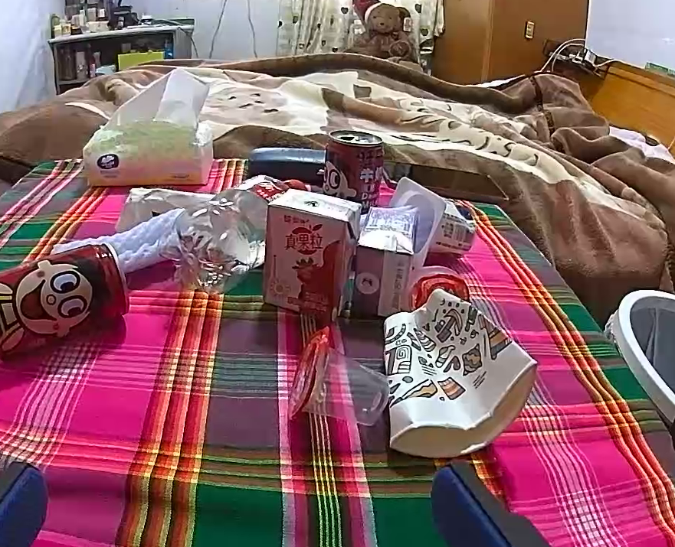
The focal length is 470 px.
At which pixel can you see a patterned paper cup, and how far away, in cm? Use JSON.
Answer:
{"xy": [456, 383], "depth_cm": 23.1}

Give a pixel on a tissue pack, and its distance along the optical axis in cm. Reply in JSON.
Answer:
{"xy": [149, 150], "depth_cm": 45.7}

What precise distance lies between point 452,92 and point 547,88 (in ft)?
1.280

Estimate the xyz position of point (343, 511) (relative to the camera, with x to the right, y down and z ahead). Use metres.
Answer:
(0.006, 0.099, 0.181)

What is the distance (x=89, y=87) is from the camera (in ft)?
3.480

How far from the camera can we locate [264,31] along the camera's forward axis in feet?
8.136

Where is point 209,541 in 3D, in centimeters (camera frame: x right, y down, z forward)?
(-4.7, 10.4, 15.8)

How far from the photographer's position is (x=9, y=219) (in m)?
0.384

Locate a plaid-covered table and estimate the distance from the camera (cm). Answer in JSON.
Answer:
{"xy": [188, 529], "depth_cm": 16.1}

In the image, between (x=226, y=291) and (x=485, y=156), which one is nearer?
(x=226, y=291)

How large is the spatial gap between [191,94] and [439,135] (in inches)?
28.66

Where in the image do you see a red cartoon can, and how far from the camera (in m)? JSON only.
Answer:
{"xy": [54, 299], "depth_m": 0.225}

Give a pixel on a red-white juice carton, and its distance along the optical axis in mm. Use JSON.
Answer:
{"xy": [310, 253], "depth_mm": 283}

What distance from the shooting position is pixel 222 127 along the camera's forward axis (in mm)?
856

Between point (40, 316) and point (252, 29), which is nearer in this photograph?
point (40, 316)

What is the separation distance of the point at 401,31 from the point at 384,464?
270.7 cm

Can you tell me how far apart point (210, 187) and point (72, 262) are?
26.3 centimetres

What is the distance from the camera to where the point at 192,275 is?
29.4 cm

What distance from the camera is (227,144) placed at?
28.65 inches

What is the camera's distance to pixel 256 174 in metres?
0.519

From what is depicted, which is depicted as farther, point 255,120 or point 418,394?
point 255,120

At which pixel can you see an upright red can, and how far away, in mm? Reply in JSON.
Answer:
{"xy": [354, 169], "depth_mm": 389}

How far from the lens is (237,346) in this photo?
0.878ft
